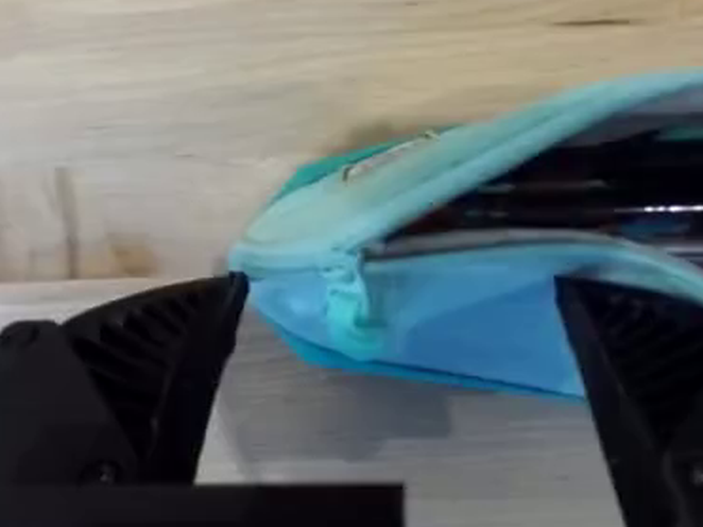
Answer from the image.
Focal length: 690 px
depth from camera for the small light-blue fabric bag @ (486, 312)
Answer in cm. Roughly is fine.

It's 20cm away.

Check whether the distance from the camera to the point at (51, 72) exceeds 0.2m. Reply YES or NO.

YES

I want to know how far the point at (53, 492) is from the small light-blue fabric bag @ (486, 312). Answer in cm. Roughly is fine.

Straight line: 13cm.

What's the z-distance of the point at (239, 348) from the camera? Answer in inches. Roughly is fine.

Estimated at 11in.

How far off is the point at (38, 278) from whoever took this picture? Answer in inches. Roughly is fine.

Roughly 11in from the viewpoint.

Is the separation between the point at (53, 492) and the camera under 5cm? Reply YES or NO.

NO

